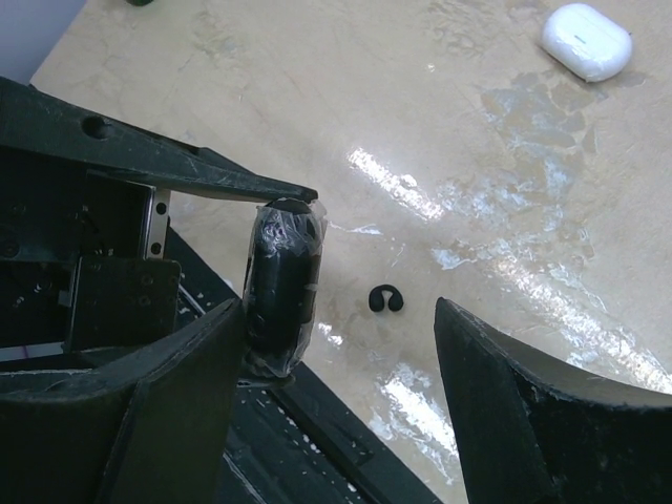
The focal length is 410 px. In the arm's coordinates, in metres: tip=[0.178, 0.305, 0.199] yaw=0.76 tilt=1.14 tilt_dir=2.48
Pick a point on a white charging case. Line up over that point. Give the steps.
White charging case: at (580, 37)
Spot straight below the gripper: (416, 334)
Gap right in the picture ≈ 0.133 m
Gap up in the picture ≈ 0.208 m
Picture right, in the arm's axes = (cos(yaw), sin(yaw)) = (cos(0.76), sin(0.76)) = (0.725, 0.689)
Picture up, in the arm's axes = (-sin(yaw), cos(yaw)) = (-0.689, 0.725)
Move = gap right · picture right + gap up · picture up = 0.133 · (0.725, 0.689) + 0.208 · (-0.689, 0.725) = (-0.047, 0.242) m
Goal = tip + move = (0.178, 0.305) + (-0.047, 0.242) = (0.131, 0.547) m
Distance to move = √((-0.047)² + 0.242²) = 0.247 m
Lined up already (within 0.02 m)? 0.247 ≥ 0.02, so no
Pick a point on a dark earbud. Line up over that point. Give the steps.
Dark earbud: at (376, 301)
Spot straight below the gripper: (416, 334)
Gap right in the picture ≈ -0.028 m
Gap up in the picture ≈ 0.025 m
Picture right, in the arm's axes = (cos(yaw), sin(yaw)) = (cos(0.76), sin(0.76)) = (0.725, 0.689)
Picture up, in the arm's axes = (-sin(yaw), cos(yaw)) = (-0.689, 0.725)
Move = gap right · picture right + gap up · picture up = -0.028 · (0.725, 0.689) + 0.025 · (-0.689, 0.725) = (-0.038, -0.001) m
Goal = tip + move = (0.178, 0.305) + (-0.038, -0.001) = (0.140, 0.304) m
Distance to move = √((-0.038)² + (-0.001)²) = 0.038 m
Lined up already (within 0.02 m)? 0.038 ≥ 0.02, so no
